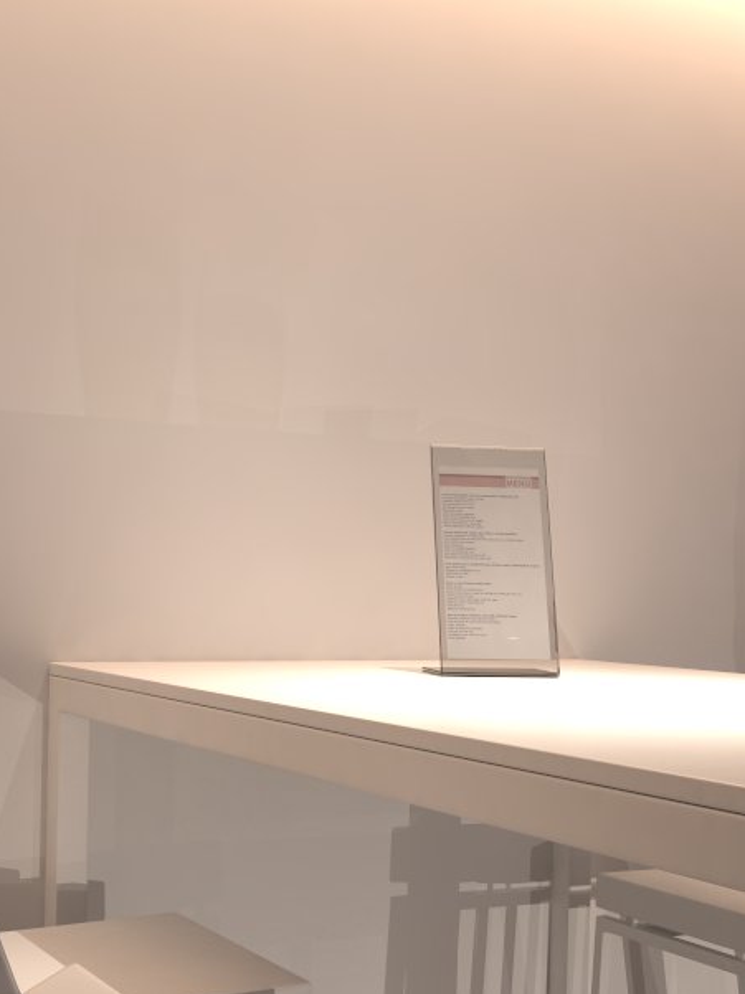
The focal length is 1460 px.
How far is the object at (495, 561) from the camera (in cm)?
211.1
